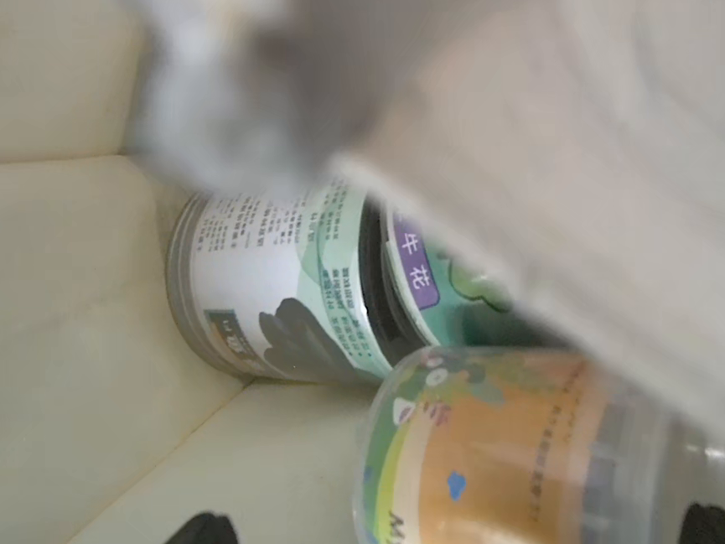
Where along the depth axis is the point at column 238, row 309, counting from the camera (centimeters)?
approx. 20.4 centimeters
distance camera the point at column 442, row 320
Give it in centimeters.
approx. 15.0 centimeters
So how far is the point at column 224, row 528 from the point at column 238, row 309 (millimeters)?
approx. 109 millimeters
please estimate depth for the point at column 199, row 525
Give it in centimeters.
approx. 9.7 centimeters
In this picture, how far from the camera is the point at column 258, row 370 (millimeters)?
approx. 219 millimeters
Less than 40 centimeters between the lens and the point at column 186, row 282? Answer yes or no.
yes
